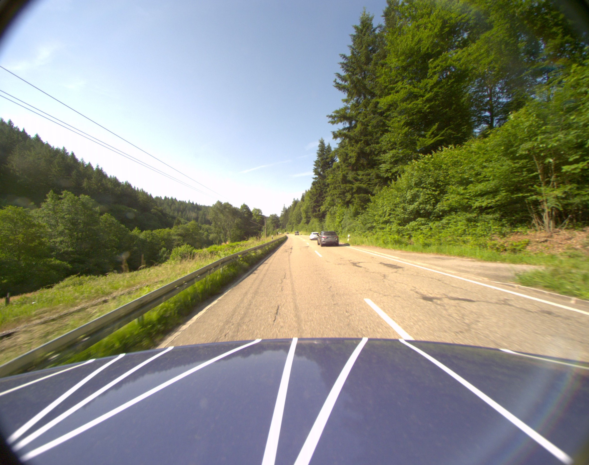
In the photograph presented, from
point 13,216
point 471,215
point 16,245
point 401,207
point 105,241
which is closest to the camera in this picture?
point 471,215

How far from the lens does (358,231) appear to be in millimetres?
29056

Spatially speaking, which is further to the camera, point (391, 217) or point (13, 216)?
point (13, 216)

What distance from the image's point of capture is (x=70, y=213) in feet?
193

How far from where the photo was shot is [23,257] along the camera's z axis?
101ft

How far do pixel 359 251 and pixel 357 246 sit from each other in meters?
4.36

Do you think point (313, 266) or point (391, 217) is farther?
point (391, 217)

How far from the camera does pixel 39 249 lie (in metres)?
32.5

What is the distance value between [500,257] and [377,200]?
13.5m

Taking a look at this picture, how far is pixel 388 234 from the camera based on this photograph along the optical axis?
752 inches

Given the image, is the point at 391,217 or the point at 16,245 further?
the point at 16,245

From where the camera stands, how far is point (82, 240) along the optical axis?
2356 inches

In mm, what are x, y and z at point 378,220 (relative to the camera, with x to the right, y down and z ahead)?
(8268, -1412, 20541)

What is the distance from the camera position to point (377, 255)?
1329cm

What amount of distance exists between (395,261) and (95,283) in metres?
23.4

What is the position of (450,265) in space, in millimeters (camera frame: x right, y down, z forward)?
(6606, 1328, 8832)

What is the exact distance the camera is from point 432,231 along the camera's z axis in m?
14.7

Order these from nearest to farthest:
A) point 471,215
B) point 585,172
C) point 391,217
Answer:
1. point 585,172
2. point 471,215
3. point 391,217

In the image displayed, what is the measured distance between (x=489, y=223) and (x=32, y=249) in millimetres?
52669

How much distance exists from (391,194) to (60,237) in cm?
7812

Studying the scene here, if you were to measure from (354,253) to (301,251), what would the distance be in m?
4.38

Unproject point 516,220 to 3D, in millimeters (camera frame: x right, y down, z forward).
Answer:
(12067, -782, 11318)

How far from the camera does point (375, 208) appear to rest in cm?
2221
